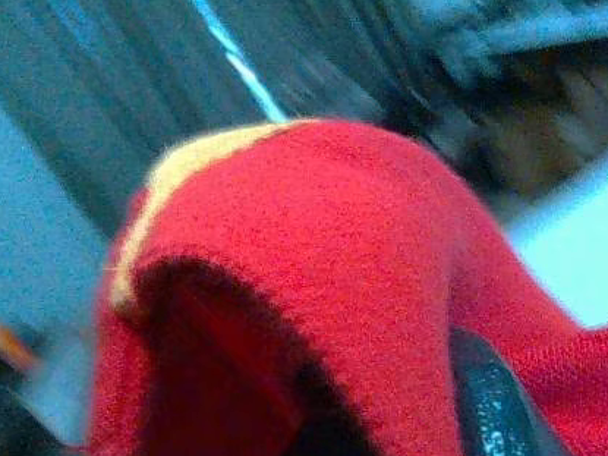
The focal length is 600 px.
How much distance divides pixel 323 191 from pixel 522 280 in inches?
2.48

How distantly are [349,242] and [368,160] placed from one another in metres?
0.026

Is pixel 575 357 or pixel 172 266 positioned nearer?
pixel 172 266

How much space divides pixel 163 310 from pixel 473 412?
39 mm

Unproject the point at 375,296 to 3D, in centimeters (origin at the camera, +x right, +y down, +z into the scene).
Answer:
(0.8, 0.7, 6.2)

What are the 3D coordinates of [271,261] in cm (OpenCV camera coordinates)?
(-0.3, 0.4, 6.2)

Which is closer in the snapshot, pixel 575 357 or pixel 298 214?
pixel 298 214

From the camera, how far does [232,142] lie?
98mm

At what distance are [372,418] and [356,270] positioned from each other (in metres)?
0.016

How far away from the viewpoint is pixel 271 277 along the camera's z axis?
6.1cm

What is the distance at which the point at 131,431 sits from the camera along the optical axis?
0.245 ft

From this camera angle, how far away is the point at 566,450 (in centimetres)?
6.4

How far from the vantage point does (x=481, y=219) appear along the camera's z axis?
0.392 ft

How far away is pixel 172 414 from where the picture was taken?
8.3 cm

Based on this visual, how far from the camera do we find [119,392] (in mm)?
75

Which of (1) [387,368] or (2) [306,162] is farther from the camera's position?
(2) [306,162]

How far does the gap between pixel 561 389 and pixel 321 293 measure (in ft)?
0.174

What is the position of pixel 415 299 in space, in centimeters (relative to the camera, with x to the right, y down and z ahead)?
(1.2, 0.8, 6.5)

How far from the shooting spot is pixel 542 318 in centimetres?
11.1

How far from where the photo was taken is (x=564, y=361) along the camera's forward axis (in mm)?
92

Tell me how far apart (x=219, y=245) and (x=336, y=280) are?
0.043ft
